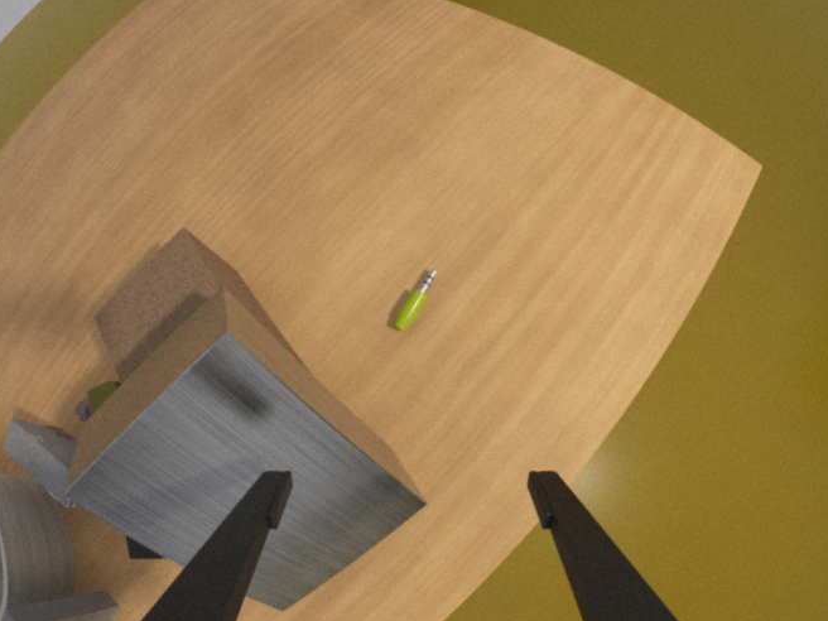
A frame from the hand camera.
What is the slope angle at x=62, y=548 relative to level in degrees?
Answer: 84 deg
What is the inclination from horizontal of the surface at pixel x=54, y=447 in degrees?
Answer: 89 deg
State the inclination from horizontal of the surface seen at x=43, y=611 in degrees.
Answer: 90 deg
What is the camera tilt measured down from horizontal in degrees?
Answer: 70 deg
